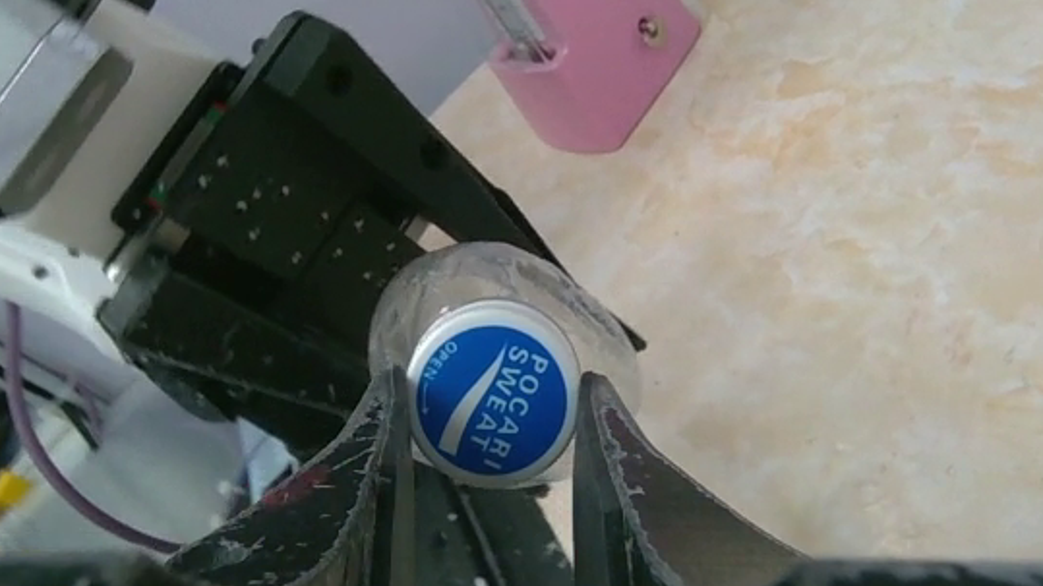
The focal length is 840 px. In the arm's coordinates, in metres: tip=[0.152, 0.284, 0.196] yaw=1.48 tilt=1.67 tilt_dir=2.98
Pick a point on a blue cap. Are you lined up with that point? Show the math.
Blue cap: at (496, 362)
Going straight down, the gripper lands at: (506, 391)
Error right in the picture ≈ 0.008 m
Error up in the picture ≈ -0.006 m, ignoring height (the point only appears above the landing spot because of the viewpoint)
Picture right, in the arm's axes = (cos(yaw), sin(yaw)) = (cos(1.48), sin(1.48)) = (0.091, 0.996)
Picture up, in the arm's axes = (-sin(yaw), cos(yaw)) = (-0.996, 0.091)
Move = error right × picture right + error up × picture up = 0.008 × (0.091, 0.996) + (-0.006) × (-0.996, 0.091) = (0.007, 0.007) m
Goal = tip + move = (0.152, 0.284) + (0.007, 0.007) = (0.159, 0.291) m
Distance to move = √(0.007² + 0.007²) = 0.010 m
Lined up (within 0.02 m)? 0.010 < 0.02, so yes
